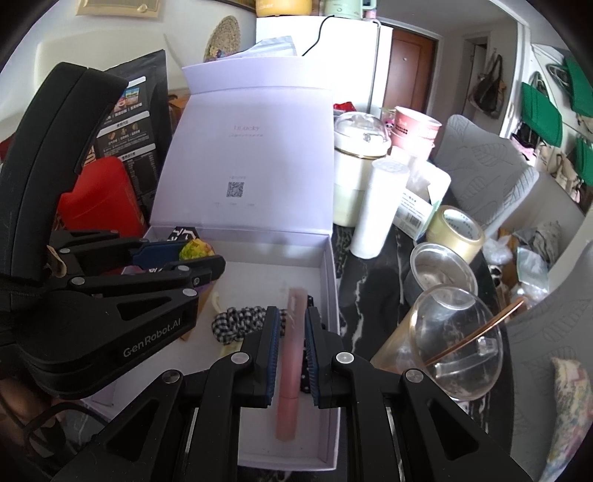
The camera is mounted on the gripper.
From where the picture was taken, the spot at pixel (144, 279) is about 4 inches away.
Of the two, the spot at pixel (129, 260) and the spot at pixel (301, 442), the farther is the spot at pixel (301, 442).
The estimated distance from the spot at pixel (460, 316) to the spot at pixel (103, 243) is 10 inches.
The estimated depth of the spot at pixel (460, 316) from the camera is 5 inches.
